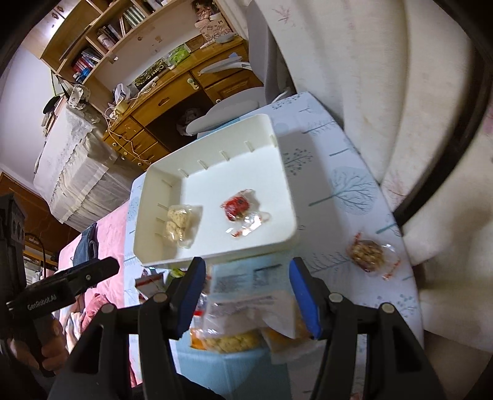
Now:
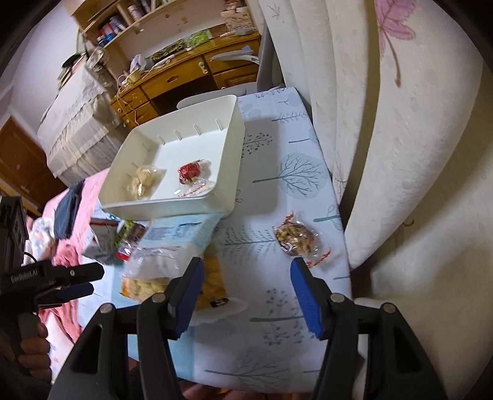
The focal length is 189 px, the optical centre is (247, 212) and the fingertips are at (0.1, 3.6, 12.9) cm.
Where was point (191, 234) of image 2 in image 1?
[277, 280]
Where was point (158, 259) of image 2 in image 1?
[249, 314]
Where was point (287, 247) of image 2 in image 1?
[366, 265]
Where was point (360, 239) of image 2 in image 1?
[431, 246]
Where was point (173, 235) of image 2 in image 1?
[252, 284]
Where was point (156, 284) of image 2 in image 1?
[247, 337]
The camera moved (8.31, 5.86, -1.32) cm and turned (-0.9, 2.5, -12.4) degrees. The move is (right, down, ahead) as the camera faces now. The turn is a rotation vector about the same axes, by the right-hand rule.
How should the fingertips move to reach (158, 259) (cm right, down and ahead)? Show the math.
In image 1: (249, 314)
Lens distortion: too large to triangulate
Depth ≈ 22.6 cm
Right of the camera ≈ -11.8 cm
Down from the camera ≈ 6.2 cm
Offset = (right, down, depth) − fingertips = (-11.8, 6.2, 22.6) − (0.1, 3.6, 12.9) = (-11.9, 2.6, 9.7) cm
Would closing now pinch that exact spot? no
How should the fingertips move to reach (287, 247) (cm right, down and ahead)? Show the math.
In image 1: (366, 265)
Lens distortion: too large to triangulate
Depth ≈ 23.8 cm
Right of the camera ≈ 5.2 cm
Down from the camera ≈ 4.5 cm
Offset = (right, down, depth) − fingertips = (5.2, 4.5, 23.8) − (0.1, 3.6, 12.9) = (5.1, 0.9, 10.9) cm
Would closing now pinch that exact spot? no
